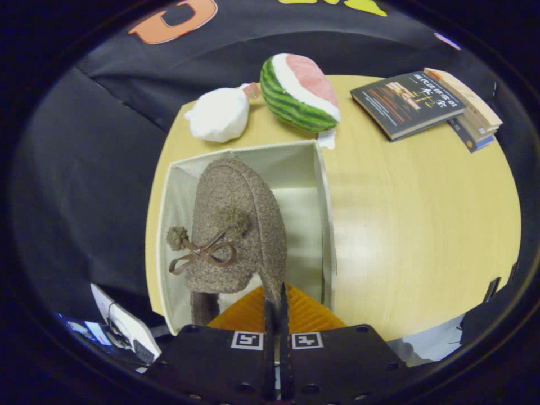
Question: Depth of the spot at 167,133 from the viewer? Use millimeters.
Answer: 806 mm

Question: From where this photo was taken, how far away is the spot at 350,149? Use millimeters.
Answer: 328 mm

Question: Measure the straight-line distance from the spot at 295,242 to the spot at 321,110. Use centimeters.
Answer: 26.4 cm

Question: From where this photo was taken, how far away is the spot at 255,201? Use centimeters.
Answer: 13.9 cm

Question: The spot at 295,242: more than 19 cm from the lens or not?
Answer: Yes

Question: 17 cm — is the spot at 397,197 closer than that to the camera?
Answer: No

